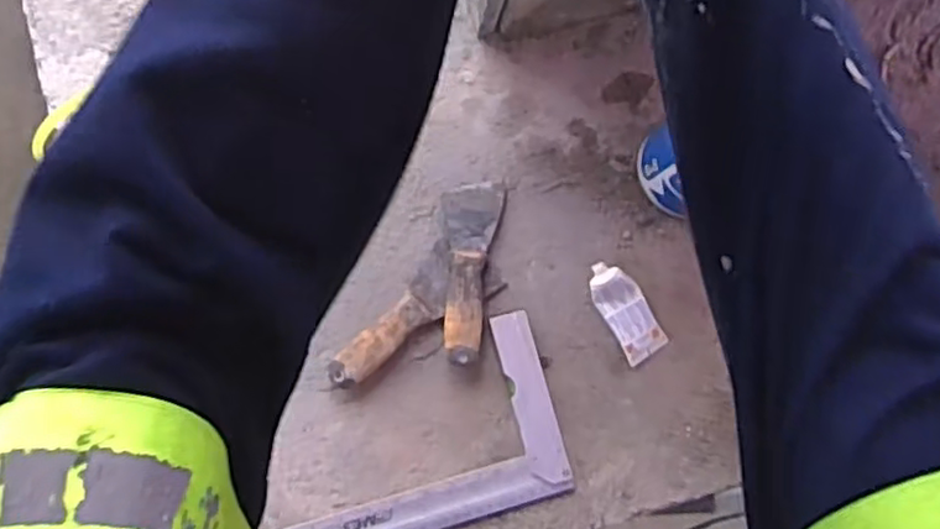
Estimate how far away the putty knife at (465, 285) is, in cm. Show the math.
Edge pixels: (482, 182), (452, 363)
Actual span across the view ≈ 16.7 cm
Span in the image = sqrt((482 - 452)^2 + (363 - 182)^2) = 183 px
Focal length ≈ 780 px
Distance from the camera = focal length * actual span / span in the image = 780 * 16.7 / 183 = 71.2 cm
